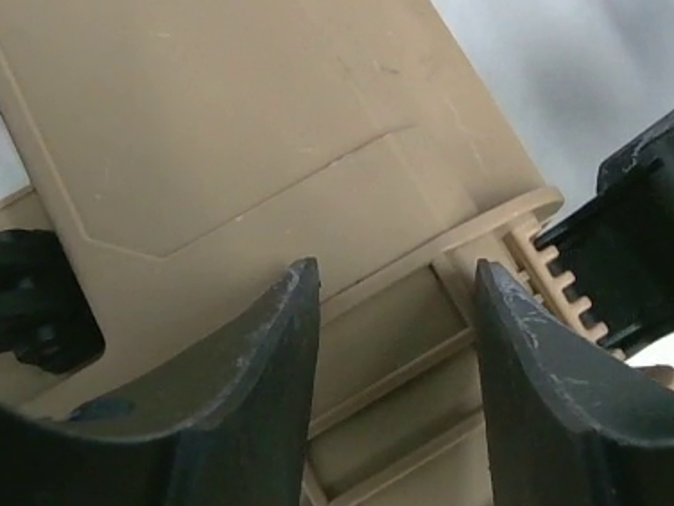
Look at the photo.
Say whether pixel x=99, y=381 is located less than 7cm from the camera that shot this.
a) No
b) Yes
a
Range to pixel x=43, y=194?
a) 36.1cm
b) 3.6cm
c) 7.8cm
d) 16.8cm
d
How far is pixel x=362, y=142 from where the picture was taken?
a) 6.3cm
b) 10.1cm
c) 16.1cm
c
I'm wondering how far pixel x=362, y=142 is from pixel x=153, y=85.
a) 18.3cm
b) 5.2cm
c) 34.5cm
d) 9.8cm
b
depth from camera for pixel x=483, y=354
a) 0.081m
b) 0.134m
b
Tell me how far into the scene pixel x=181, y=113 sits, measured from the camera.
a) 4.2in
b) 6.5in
b
